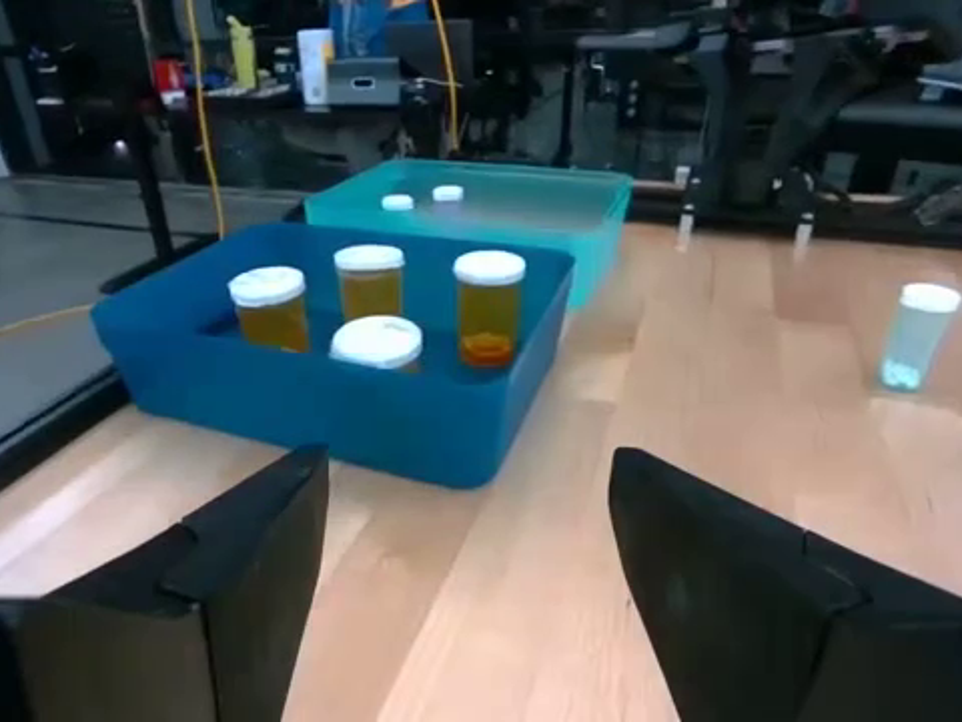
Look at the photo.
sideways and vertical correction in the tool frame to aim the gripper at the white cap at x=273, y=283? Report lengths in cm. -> 9.7 to the left, then 3.1 down
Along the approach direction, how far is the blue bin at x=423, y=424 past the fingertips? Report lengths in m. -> 0.185
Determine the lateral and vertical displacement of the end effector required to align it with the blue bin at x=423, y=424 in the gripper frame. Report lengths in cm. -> 0.6 to the left, then 7.5 down
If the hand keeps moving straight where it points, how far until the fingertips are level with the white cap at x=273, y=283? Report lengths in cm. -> 29.1
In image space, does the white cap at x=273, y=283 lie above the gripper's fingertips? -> yes
